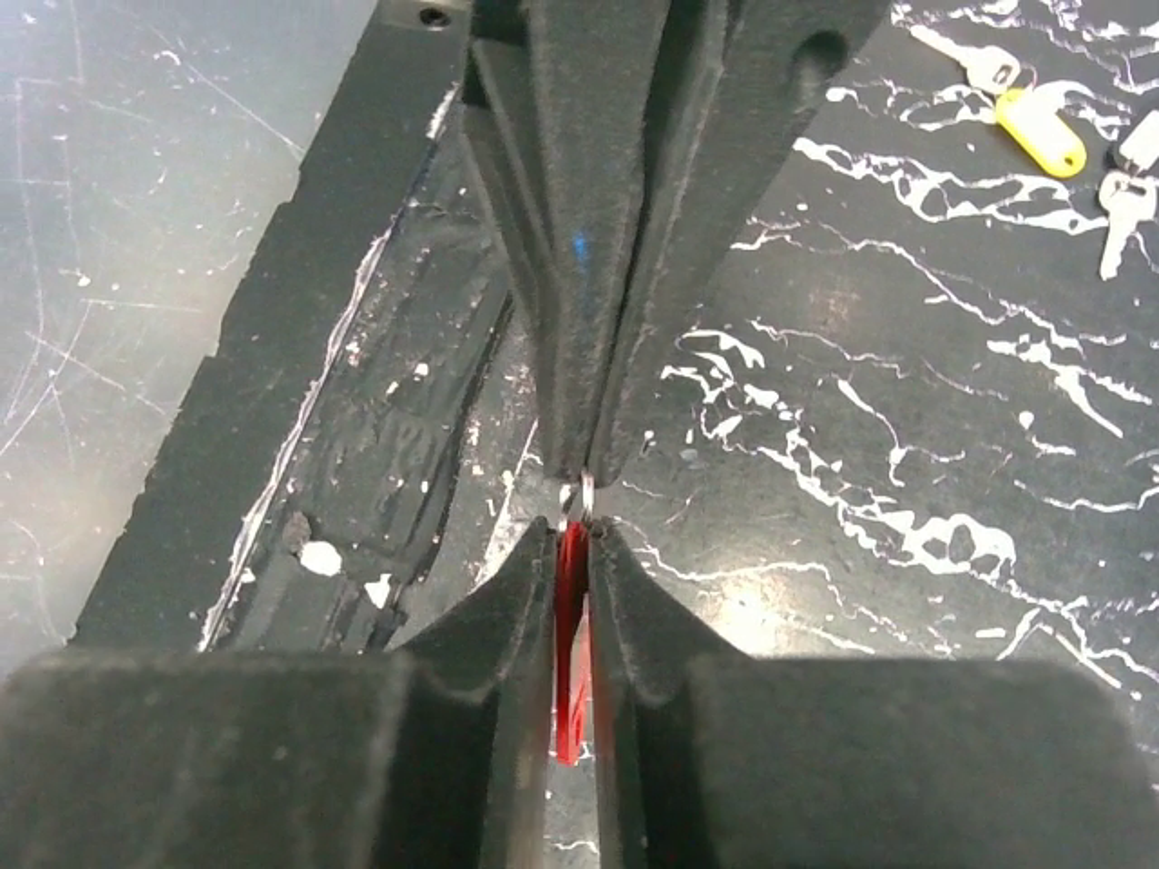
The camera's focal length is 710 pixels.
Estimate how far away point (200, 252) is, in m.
0.33
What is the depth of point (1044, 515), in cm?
28.8
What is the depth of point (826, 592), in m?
0.28
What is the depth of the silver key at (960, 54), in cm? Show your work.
Real size ≈ 5.5 cm
Opposite edges: (911, 29), (1014, 81)
Size in the image = √((1014 - 911)² + (81 - 29)²) = 115 px
Distance from the camera = focal length × real size / size in the image = 710 × 5.5 / 115 = 34.0 cm
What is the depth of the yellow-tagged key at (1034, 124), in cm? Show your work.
Real size ≈ 5.0 cm
Opposite edges: (1004, 94), (1080, 170)
Size in the image = √((1080 - 1004)² + (170 - 94)²) = 107 px
Distance from the camera = focal length × real size / size in the image = 710 × 5.0 / 107 = 33.2 cm
